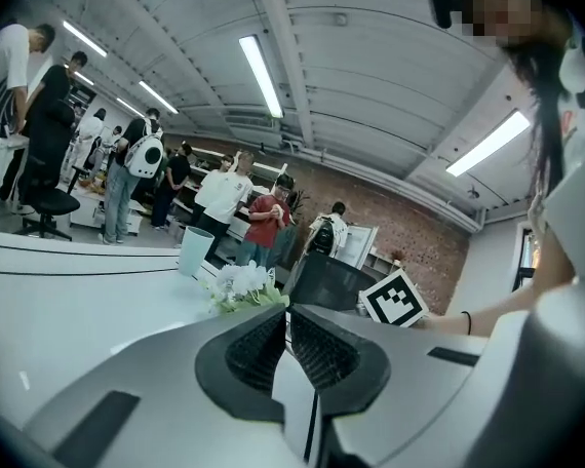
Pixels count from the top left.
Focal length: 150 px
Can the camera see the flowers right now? Yes.
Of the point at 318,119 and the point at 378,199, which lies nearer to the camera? Weighing the point at 318,119 against the point at 378,199 for camera distance, the nearer is the point at 318,119.
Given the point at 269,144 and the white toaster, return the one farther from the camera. I can't spot any white toaster.
